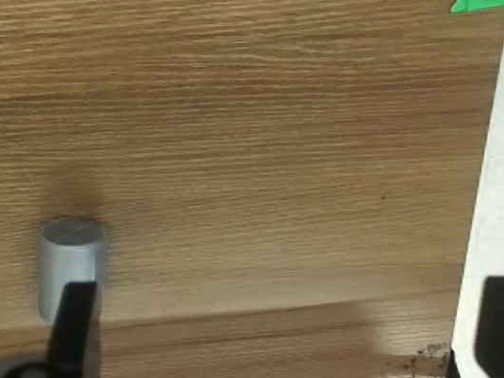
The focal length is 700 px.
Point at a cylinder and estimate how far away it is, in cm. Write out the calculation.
Position in the image: (71, 237)
Edges: (39, 270), (102, 270)
Apparent size = 102 − 39 = 63 px
Actual size ≈ 4.1 cm
Distance = focal length × actual size / apparent size = 700 × 4.1 / 63 = 45.6 cm
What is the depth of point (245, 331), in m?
0.518
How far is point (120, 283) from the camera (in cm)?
49.0
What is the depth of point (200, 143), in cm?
45.0
